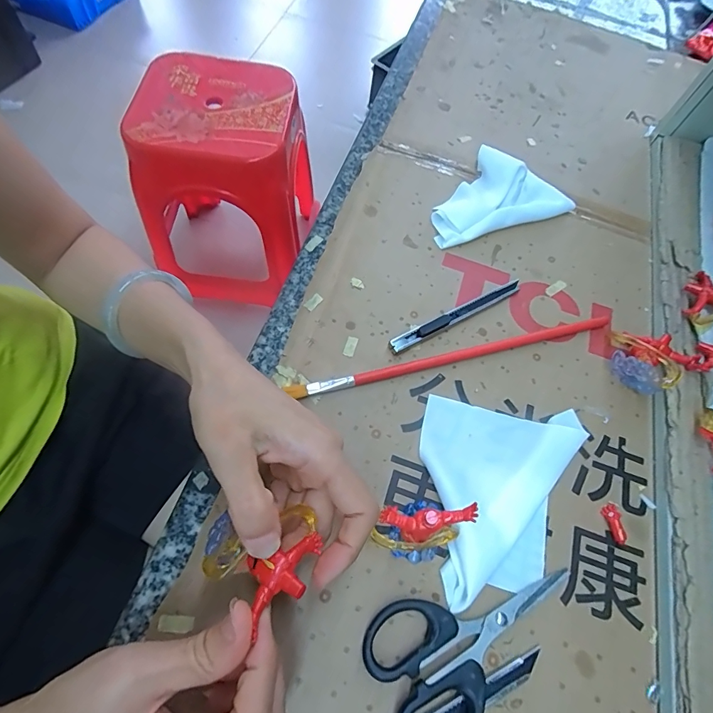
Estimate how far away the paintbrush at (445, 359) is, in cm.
29.6
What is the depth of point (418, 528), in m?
0.211
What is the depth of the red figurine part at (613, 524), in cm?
25.8
